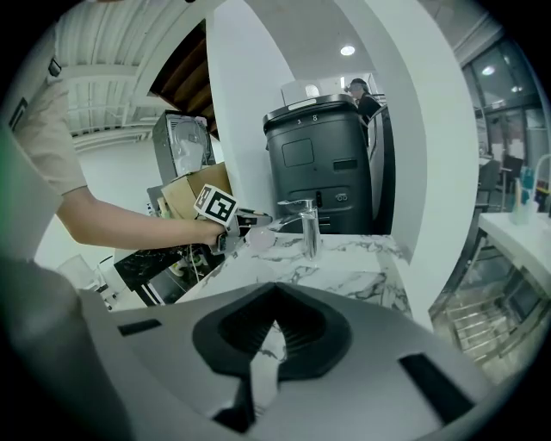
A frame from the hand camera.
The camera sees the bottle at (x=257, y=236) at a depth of 0.38 meters.
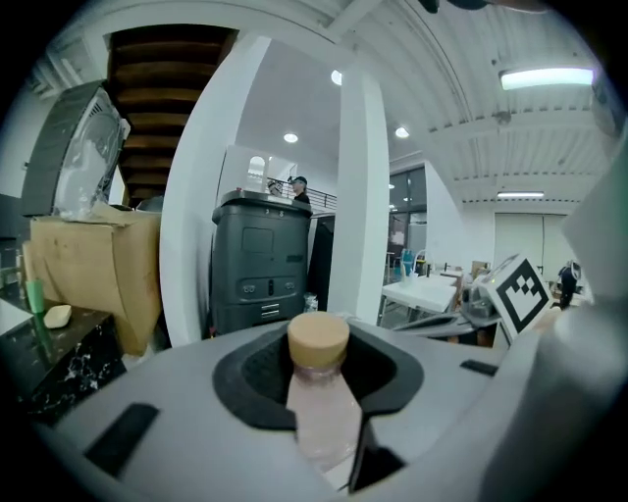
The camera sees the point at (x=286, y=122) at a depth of 3.67 meters.
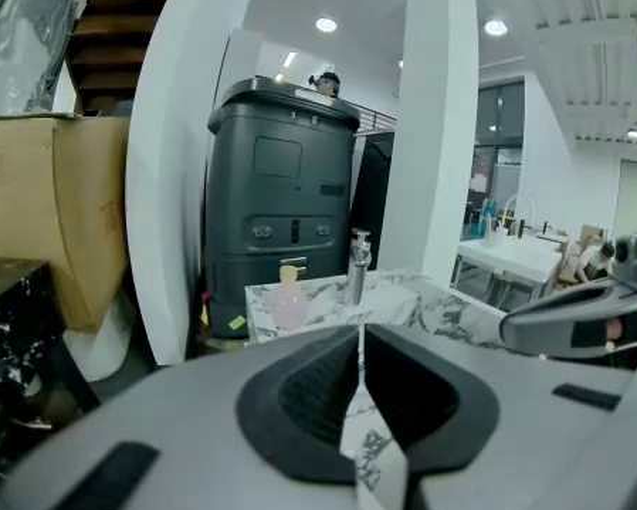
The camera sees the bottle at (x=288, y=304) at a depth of 0.40 meters.
